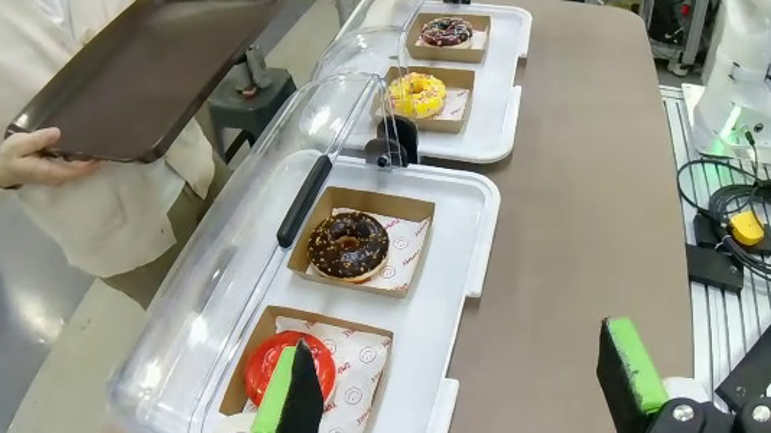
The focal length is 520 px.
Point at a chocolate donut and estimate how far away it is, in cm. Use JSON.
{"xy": [348, 247], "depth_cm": 58.7}
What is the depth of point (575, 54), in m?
0.898
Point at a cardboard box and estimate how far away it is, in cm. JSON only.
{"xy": [471, 55], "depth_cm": 87.6}
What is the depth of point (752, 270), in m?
0.691
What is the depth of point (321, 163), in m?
0.432
